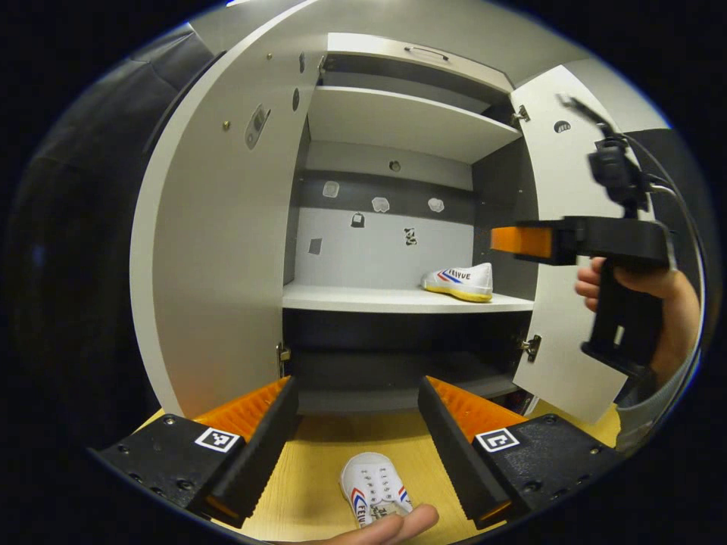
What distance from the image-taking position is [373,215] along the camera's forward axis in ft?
1.924

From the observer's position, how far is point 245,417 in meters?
0.086

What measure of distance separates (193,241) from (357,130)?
569 mm

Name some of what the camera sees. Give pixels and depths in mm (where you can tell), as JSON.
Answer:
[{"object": "open shoe cabinet", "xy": [397, 303], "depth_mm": 336}, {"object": "wooden floor", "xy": [314, 469]}]

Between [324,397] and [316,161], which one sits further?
[316,161]

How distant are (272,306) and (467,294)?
297mm

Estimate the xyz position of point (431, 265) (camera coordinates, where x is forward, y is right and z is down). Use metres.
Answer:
(0.625, 0.180, -0.022)

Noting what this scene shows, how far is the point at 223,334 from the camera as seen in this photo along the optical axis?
132 millimetres

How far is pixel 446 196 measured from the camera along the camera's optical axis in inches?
23.91

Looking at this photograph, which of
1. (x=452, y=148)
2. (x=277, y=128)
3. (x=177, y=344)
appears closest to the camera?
(x=177, y=344)

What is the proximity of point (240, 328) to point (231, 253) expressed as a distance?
67 mm

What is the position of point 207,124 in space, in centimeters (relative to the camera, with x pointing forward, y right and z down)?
(7.6, -7.4, -8.1)

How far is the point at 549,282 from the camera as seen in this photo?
338 mm

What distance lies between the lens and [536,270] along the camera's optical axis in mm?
383

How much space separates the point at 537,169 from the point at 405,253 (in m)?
0.400

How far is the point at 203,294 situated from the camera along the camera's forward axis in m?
0.108

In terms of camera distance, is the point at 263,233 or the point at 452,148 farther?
the point at 452,148

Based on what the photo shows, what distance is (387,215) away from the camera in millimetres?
591
